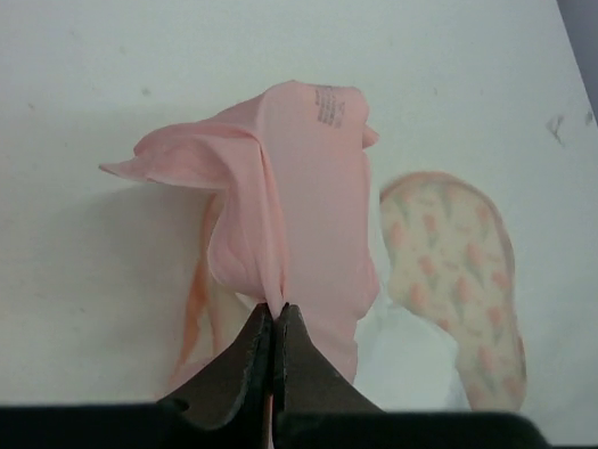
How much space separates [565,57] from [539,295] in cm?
37.8

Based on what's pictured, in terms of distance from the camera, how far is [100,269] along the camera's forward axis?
1.278 feet

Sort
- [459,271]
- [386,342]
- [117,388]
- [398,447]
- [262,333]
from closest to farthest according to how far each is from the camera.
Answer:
[398,447]
[262,333]
[117,388]
[386,342]
[459,271]

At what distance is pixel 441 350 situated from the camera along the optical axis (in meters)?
0.477

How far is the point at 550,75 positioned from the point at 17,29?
673 millimetres

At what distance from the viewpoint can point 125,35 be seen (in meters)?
0.441

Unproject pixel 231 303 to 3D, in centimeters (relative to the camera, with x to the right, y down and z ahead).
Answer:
(-6.1, 7.2, 40.3)

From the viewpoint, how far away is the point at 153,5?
457 millimetres

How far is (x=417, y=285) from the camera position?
49.3cm

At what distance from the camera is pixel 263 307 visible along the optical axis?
134mm

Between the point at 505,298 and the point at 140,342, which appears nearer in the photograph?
the point at 140,342

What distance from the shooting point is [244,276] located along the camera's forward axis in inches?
6.06

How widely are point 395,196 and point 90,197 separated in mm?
317

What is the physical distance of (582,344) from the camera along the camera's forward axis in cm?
56.5

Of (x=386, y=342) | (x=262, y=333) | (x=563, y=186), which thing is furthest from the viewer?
(x=563, y=186)

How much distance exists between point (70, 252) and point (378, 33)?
1.403 ft

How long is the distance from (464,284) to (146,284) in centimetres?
35.1

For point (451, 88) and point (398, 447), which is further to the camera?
point (451, 88)

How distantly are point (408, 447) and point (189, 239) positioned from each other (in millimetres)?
404

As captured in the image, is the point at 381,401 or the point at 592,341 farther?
the point at 592,341

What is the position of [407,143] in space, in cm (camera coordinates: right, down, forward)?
(13.0, -9.7, 52.9)

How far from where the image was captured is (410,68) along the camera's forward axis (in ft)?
1.823

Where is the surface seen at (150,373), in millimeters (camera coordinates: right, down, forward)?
(-129, 129, 386)
